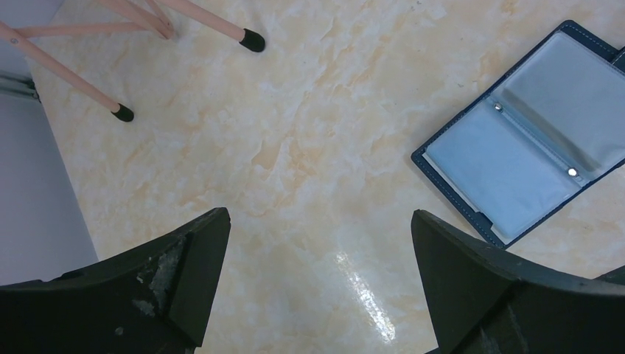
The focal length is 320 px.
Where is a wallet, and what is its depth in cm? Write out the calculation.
Position in the image: (528, 141)
Edges: (497, 80), (590, 186)
Apparent span = sqrt((590 - 497)^2 + (186 - 80)^2) = 141 px
True span: about 10.2 cm
Depth = focal length * true span / apparent span = 320 * 10.2 / 141 = 23.1 cm
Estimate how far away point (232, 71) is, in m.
0.376
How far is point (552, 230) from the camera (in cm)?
24.2
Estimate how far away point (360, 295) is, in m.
0.303
